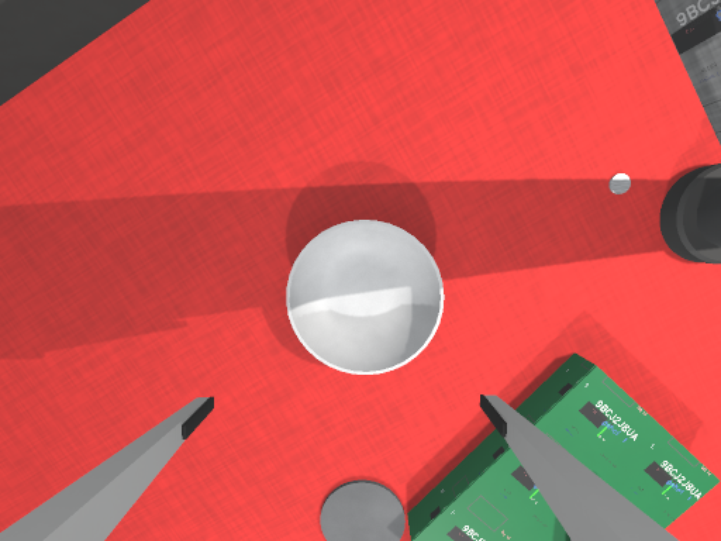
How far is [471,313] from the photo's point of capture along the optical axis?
0.323 meters

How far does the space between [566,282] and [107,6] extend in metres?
0.694

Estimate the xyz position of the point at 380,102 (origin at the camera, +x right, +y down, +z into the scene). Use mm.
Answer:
(19, -155, 301)

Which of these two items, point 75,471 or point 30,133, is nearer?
point 30,133

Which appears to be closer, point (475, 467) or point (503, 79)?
point (503, 79)

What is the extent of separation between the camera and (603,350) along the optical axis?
0.325 metres

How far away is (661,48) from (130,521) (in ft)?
2.314

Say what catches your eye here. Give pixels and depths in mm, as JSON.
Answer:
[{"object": "coin", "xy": [620, 183], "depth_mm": 303}, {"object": "book", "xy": [592, 436], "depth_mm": 303}, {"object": "coaster", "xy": [362, 513], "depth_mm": 347}, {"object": "bowl", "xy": [365, 297], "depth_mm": 320}]

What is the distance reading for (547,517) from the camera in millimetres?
314

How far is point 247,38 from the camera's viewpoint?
29.7cm

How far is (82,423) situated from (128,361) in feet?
0.291

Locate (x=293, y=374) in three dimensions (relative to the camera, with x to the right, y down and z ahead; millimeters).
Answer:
(-68, 106, 335)

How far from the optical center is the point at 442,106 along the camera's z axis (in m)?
0.301

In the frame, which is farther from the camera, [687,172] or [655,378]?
[655,378]

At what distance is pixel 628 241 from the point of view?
12.26 inches

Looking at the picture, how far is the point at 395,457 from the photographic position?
343 mm

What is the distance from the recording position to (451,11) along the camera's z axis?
291mm

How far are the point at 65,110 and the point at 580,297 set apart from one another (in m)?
0.523
